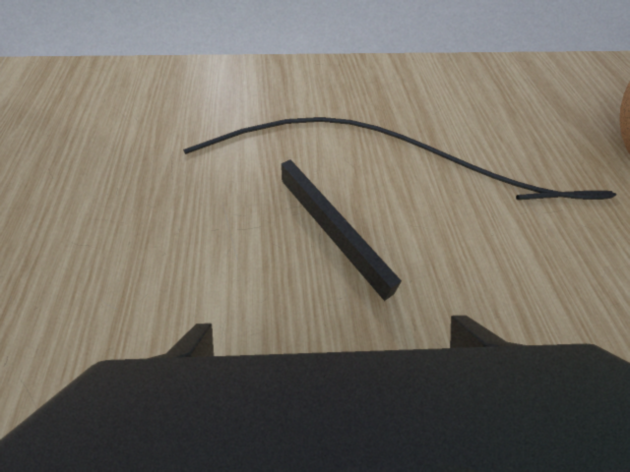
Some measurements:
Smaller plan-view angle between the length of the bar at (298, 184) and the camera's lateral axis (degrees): 55
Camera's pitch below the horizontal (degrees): 56
